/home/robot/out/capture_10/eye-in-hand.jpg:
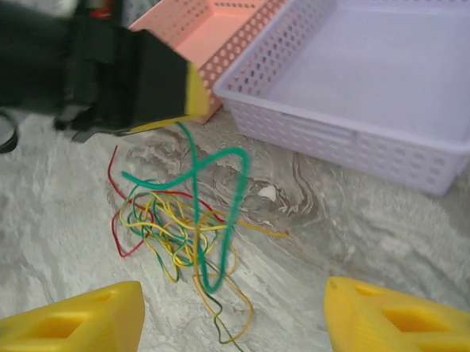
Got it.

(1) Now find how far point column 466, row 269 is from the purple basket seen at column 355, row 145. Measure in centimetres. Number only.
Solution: 13.5
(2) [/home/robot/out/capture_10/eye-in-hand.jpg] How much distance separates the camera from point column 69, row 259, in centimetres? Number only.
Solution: 36.1
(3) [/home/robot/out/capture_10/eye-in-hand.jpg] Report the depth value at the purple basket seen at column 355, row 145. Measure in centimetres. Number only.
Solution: 29.1
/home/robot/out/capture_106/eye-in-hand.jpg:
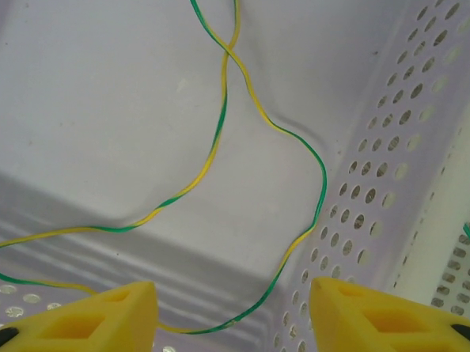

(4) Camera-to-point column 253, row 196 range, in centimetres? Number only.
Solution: 20.8
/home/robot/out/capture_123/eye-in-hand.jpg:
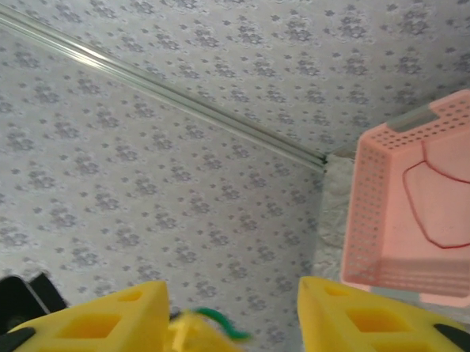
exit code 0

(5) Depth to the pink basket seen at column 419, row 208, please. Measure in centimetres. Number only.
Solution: 52.7
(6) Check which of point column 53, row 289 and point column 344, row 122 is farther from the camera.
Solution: point column 344, row 122
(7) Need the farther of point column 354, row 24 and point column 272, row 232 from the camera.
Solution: point column 272, row 232
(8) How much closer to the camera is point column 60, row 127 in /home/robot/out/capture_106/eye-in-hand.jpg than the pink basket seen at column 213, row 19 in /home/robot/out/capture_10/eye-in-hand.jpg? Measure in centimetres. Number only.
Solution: 41.7
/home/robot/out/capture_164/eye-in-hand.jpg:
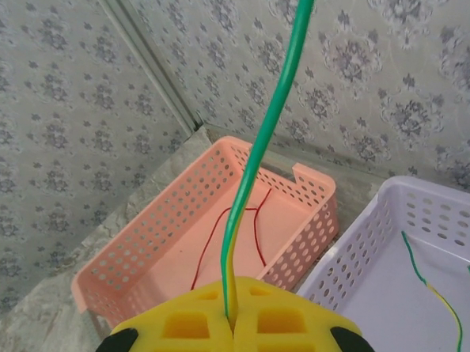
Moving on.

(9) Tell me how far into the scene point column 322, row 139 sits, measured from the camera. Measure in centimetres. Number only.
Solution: 46.1
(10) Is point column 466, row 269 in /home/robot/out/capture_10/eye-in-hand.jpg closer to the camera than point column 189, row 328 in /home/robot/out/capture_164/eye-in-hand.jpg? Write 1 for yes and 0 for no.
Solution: 0
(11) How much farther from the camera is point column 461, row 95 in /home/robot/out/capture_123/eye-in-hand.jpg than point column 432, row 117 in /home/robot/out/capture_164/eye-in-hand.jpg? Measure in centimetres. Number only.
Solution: 13.4
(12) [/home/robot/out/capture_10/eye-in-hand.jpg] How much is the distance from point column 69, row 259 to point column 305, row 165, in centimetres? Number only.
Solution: 29.8
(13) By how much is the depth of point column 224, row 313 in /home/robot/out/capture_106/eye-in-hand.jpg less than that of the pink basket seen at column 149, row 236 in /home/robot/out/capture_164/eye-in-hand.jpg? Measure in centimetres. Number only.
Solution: 23.3
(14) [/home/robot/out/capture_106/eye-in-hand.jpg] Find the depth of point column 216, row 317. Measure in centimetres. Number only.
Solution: 21.1
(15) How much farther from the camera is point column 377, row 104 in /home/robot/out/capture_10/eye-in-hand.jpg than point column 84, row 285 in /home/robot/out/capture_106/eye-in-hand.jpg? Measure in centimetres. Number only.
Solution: 17.3
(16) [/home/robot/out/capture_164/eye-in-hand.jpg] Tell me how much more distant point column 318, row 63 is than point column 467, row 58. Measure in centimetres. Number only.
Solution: 10.9
